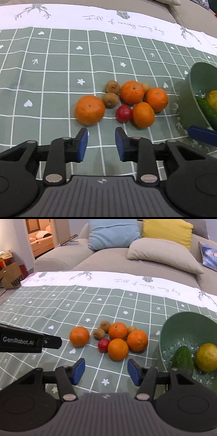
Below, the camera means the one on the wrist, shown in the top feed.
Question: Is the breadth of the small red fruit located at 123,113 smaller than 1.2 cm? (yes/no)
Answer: No.

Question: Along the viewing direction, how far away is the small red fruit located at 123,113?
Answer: 26.2 cm.

